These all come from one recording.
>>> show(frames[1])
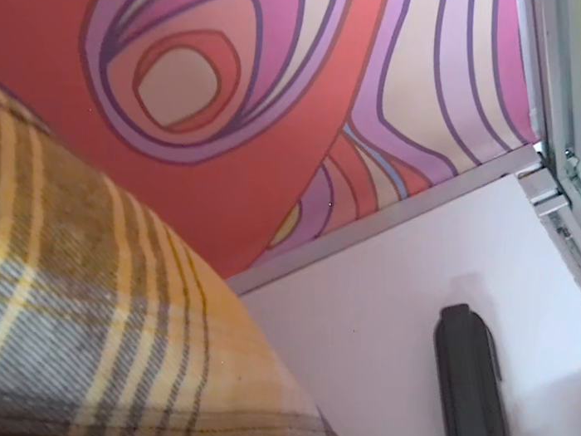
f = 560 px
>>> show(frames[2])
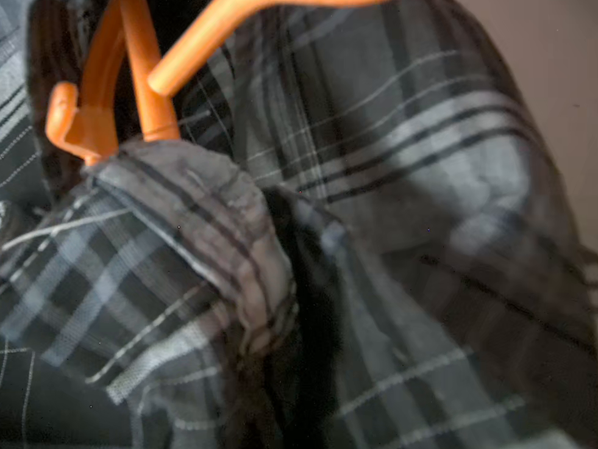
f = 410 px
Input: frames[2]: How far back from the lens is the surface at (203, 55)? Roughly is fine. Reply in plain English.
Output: Its depth is about 0.08 meters.
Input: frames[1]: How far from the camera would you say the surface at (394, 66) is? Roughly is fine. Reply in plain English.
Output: Roughly 0.40 meters.
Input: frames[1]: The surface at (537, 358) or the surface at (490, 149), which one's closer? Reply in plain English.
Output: I'd say the surface at (537, 358).
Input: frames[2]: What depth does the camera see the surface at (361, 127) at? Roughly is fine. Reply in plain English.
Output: 0.10 meters.
